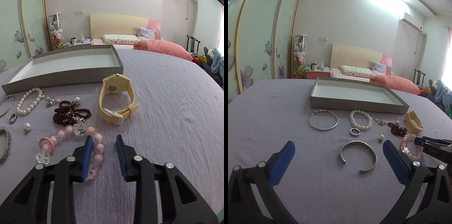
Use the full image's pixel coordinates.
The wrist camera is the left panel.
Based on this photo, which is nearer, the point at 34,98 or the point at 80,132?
the point at 80,132

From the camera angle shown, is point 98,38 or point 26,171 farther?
point 98,38

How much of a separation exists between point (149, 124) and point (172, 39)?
292.7 cm

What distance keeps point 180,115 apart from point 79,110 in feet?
0.564

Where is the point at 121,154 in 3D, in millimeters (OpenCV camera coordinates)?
(9, 38, 88)

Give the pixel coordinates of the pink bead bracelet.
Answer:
(73, 138)

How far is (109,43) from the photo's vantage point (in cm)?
151.0

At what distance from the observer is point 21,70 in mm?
251

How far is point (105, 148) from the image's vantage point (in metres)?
0.123

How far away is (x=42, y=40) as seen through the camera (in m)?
1.292

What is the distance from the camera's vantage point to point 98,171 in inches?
4.09

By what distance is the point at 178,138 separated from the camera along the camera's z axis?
5.25 inches

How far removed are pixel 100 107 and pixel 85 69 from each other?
93mm

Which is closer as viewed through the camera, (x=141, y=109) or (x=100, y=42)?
(x=141, y=109)

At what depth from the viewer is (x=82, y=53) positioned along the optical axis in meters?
0.329

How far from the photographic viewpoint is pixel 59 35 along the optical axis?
4.714ft

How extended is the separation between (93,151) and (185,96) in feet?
0.732

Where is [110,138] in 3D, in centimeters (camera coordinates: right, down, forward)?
(-0.1, 3.3, 13.3)
